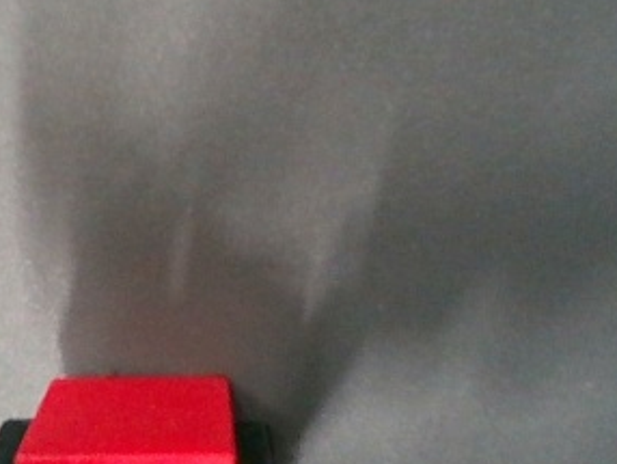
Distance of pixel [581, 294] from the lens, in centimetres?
15.1 centimetres
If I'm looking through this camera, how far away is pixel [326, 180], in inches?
5.7 inches
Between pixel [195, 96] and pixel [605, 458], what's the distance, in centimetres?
9.8 centimetres
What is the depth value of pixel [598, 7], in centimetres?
13.4 centimetres
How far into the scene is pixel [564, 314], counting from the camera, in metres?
0.152 metres
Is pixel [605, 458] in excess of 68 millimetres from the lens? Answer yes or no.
yes
